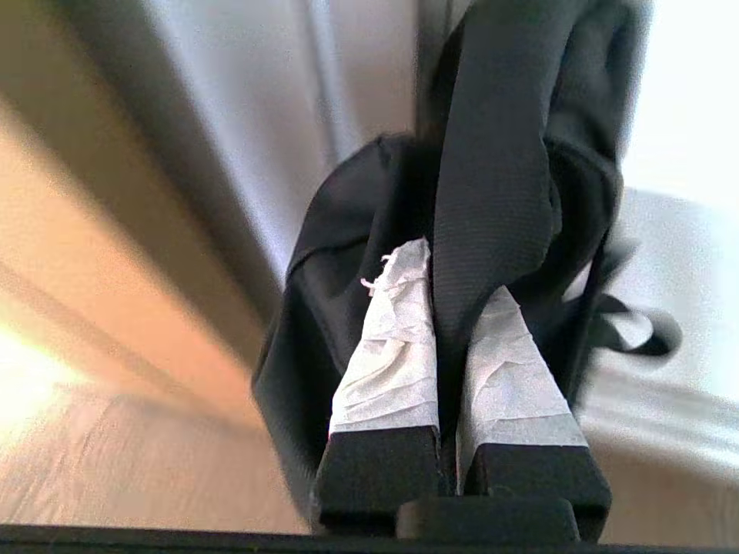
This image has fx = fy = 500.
Measured from the camera, the point at [94, 514] is 0.797 metres away.
The z-distance from the camera to the point at [737, 435] is 0.734 metres.
The z-distance from the camera to the point at [338, 133] is 0.315 metres.
Seen from the camera, the point at [16, 413] lies at a depth of 0.884 metres.
The point at [1, 419] appears at a camera distance of 0.881 metres.
Straight-line distance, the point at [16, 413] to the point at [211, 515]: 0.401 metres.
From where the picture was taken, the point at [126, 448] is about 0.843 metres away.
